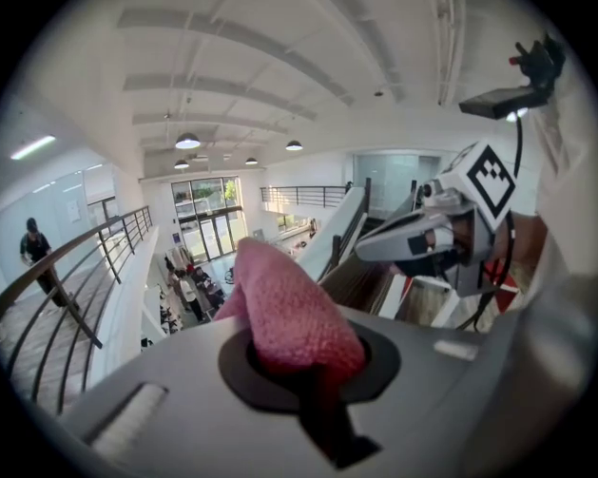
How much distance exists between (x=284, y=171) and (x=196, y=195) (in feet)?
14.403

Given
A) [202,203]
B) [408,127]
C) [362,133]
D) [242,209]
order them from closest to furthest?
1. [408,127]
2. [362,133]
3. [202,203]
4. [242,209]

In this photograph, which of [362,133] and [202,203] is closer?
[362,133]

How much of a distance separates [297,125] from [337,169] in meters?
2.484

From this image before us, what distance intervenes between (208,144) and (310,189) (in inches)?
188.76

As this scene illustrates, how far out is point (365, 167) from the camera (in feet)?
17.437

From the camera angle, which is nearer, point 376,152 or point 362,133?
point 362,133

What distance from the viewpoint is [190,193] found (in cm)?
554.0

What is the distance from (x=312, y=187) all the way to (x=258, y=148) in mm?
3904

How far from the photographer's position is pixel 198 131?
12.020 feet

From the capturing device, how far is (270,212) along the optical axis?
28.767 feet

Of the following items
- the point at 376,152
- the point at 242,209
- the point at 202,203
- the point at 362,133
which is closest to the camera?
the point at 362,133

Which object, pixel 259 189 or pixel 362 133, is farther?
pixel 259 189

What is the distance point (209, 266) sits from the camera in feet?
21.347

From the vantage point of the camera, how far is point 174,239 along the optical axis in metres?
5.254

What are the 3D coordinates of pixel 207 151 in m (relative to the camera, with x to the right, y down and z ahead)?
(-3.779, -3.574, 4.726)

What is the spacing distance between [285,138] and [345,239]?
501.9 centimetres

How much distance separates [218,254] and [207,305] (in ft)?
13.361

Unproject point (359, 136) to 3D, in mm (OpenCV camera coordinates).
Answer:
(1869, -3142, 3592)

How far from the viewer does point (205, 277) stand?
4.338 meters

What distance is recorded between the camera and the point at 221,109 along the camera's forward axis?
2907mm

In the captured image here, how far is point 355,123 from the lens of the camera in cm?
349.0

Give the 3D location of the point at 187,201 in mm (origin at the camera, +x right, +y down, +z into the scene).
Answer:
(-5144, -1670, 5521)
